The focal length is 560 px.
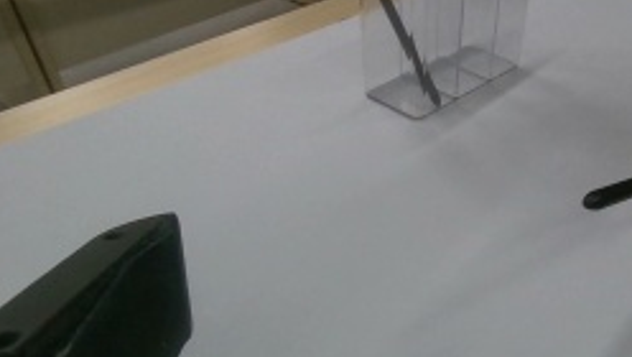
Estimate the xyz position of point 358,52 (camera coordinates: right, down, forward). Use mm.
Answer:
(38, -110, 487)

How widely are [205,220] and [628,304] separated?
229 millimetres

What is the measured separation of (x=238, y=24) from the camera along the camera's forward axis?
5.700 ft

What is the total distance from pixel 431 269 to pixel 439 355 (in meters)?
0.05

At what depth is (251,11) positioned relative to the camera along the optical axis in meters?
1.76

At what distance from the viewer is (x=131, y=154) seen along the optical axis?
1.270 feet

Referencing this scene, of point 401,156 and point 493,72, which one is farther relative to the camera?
point 493,72

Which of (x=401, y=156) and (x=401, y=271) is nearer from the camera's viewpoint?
(x=401, y=271)

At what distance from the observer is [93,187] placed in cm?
36.1

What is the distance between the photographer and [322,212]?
322 millimetres

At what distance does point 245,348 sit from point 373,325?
0.191 ft

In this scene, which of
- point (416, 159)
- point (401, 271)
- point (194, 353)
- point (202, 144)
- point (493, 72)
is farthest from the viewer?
point (493, 72)

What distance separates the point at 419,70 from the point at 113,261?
1.054ft

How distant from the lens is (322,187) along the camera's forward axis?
341 millimetres

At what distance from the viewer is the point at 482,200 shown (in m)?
0.32

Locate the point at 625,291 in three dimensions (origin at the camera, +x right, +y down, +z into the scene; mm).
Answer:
(152, 56, 252)

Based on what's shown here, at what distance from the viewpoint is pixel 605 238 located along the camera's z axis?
281 mm

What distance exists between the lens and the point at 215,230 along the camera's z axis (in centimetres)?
31.7

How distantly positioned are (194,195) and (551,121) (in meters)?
0.25

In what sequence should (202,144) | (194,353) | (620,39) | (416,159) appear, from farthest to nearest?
(620,39), (202,144), (416,159), (194,353)

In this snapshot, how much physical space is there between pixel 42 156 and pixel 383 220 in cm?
23.6

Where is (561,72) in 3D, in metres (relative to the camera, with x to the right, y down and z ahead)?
(0.201, -0.087, 0.431)

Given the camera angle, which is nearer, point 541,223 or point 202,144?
point 541,223
